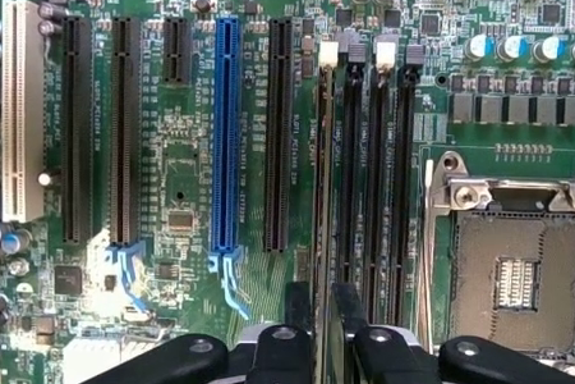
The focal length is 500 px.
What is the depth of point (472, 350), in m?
0.10
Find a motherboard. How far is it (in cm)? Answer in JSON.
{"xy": [180, 190], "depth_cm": 20.3}
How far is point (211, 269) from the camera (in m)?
0.19
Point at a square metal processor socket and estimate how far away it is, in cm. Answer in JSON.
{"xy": [518, 272], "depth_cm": 19.6}
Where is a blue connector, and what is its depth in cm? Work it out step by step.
Location: (224, 137)
Edges: (224, 255), (229, 16)
Apparent span = √((229 - 224)² + (255 - 16)²) = 239 px
Actual span ≈ 9.0 cm
Distance from the camera = focal length × actual span / apparent span = 500 × 9.0 / 239 = 18.8 cm
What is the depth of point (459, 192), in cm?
19.0
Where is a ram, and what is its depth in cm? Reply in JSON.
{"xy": [325, 202], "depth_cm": 19.8}
